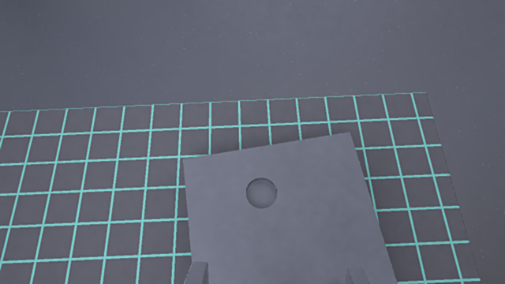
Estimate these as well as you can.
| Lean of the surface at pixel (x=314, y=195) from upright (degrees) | 90 |
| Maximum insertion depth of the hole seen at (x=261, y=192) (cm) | 0.6 |
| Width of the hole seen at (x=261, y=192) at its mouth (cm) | 2.9 |
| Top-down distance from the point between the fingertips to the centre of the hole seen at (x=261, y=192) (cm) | 7.0 |
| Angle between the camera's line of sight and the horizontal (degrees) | 68 |
